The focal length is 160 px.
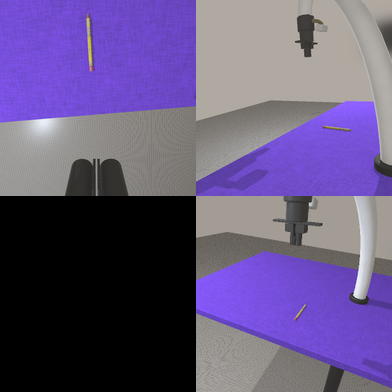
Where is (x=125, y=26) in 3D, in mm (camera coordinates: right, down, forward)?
(62, -163, 361)

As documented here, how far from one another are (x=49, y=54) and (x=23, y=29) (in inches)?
2.99

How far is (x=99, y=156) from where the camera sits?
1.375 metres

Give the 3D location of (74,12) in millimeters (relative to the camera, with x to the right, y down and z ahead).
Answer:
(-53, -190, 350)

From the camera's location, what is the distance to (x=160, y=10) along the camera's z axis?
357mm

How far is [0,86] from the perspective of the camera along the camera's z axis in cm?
37.9

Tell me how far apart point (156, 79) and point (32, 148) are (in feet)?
4.145

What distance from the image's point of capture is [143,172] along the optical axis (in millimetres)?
1430

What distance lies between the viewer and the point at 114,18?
1.169ft

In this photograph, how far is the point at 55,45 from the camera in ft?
1.192

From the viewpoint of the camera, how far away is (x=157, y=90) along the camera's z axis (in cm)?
39.8

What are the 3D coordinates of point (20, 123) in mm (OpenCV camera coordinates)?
(-636, 205, 1277)

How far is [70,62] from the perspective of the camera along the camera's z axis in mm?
373

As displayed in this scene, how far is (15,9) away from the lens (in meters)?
0.343
